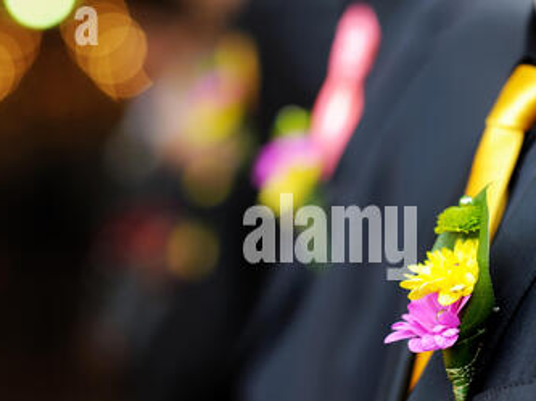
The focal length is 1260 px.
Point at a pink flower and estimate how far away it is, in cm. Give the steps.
Pixel: (428, 324)
Opposite edges: (385, 342), (469, 297)
Span in the image = sqrt((469 - 385)^2 + (342 - 297)^2) = 95 px
Real span: about 4.7 cm
Distance from the camera = focal length * real span / span in the image = 1260 * 4.7 / 95 = 62.3 cm
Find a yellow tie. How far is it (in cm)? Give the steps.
Pixel: (503, 152)
Opposite edges: (409, 390), (535, 68)
Span in the image = sqrt((535 - 409)^2 + (390 - 68)^2) = 346 px
Real span: about 19.0 cm
Distance from the camera = focal length * real span / span in the image = 1260 * 19.0 / 346 = 69.2 cm
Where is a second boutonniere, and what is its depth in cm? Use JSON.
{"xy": [453, 298], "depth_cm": 60.7}
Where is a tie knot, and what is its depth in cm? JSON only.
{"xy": [522, 99], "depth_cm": 69.4}
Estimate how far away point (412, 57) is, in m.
1.025
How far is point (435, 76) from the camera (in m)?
0.917
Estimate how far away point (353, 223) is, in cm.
95.2
